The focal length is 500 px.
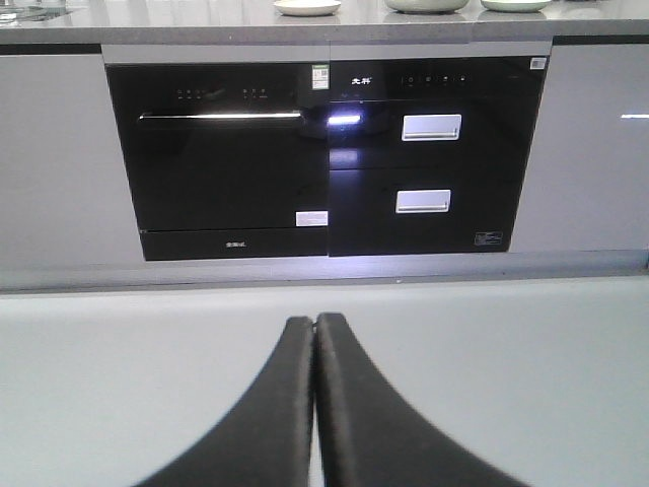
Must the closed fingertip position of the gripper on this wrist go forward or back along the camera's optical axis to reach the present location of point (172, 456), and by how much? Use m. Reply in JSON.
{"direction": "forward", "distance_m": 0.993}

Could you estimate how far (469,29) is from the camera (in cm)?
128.6

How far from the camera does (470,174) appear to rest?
1.496 meters

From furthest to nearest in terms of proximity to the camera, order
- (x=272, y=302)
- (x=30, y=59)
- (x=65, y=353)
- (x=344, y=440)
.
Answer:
(x=272, y=302) > (x=65, y=353) > (x=30, y=59) > (x=344, y=440)

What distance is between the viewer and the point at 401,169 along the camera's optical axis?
147.9cm

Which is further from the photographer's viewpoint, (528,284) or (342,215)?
(528,284)

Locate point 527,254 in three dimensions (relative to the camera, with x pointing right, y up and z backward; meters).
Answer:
(0.700, -0.100, -1.650)

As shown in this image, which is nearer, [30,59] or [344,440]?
[344,440]

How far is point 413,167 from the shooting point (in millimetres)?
1478

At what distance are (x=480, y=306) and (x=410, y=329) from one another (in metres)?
0.251

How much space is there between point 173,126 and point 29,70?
37.0 cm

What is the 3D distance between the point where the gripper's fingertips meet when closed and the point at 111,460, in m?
1.179

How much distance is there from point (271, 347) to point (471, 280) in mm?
709

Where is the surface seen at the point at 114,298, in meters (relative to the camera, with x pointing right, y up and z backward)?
(-0.623, -0.239, -1.611)

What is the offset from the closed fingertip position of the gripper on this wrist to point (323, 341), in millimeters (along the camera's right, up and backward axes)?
(2, 6, 19)

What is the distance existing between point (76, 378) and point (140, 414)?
0.760 ft

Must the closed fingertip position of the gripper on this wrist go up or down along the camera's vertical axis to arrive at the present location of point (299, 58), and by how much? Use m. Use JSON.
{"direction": "up", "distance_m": 0.455}

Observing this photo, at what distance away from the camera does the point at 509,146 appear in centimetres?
145.5

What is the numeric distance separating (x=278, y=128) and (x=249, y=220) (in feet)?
1.009

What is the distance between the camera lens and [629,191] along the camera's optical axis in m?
1.542

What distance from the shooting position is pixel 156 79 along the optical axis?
1318 millimetres

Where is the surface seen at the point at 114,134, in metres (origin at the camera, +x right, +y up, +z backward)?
(-0.535, 0.241, -1.384)

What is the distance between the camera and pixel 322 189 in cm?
149.8

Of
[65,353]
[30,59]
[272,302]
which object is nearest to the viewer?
[30,59]

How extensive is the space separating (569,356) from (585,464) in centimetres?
34.0

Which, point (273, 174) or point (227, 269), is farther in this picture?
point (227, 269)

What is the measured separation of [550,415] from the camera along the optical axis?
3.917ft
